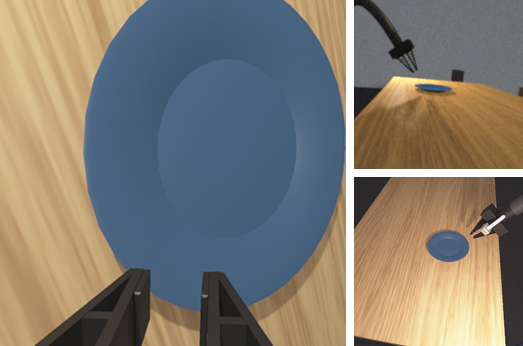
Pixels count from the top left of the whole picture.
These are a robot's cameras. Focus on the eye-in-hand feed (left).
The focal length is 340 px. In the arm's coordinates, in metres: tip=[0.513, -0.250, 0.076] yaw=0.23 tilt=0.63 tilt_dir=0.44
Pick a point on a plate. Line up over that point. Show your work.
Plate: at (214, 145)
Where the gripper would land if lowered straight down: (90, 231)
Gap right in the picture ≈ 0.079 m
Gap up in the picture ≈ 0.050 m
Picture right, in the arm's axes = (cos(yaw), sin(yaw)) = (cos(0.23), sin(0.23)) = (0.974, 0.228)
Picture up, in the arm's axes = (-sin(yaw), cos(yaw)) = (-0.228, 0.974)
Move = gap right × picture right + gap up × picture up = 0.079 × (0.974, 0.228) + 0.050 × (-0.228, 0.974) = (0.066, 0.067) m
New position = tip + move = (0.513, -0.250) + (0.066, 0.067) = (0.579, -0.183) m
Length of the move = √(0.066² + 0.067²) = 0.094 m
Lined up before the move (within 0.02 m)? 0.094 ≥ 0.02, so no
